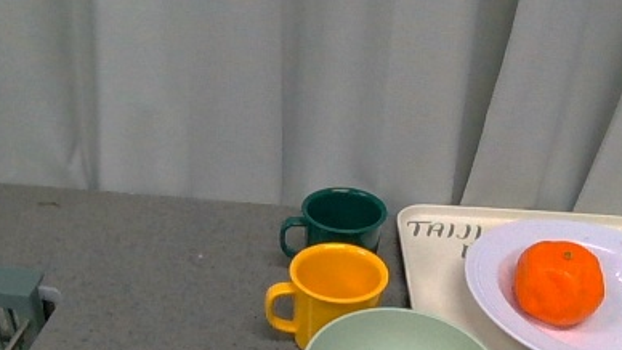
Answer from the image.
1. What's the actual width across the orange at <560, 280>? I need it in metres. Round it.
My estimate is 0.07m.
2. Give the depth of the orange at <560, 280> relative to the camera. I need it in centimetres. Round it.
53cm.
